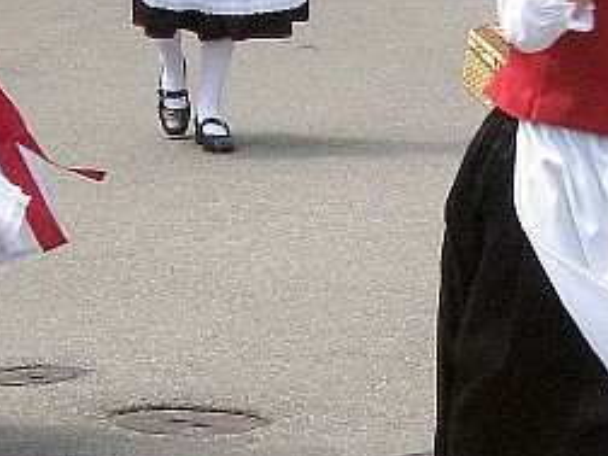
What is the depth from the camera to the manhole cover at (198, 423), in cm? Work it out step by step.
Edges: (109, 418), (266, 423)
Actual span across the view: about 31.3 cm
Span in pixels = sqrt((266 - 109)^2 + (423 - 418)^2) = 157 px
Focal length: about 3320 px
Depth = focal length * actual span / span in pixels = 3320 * 31.3 / 157 = 661.9 cm
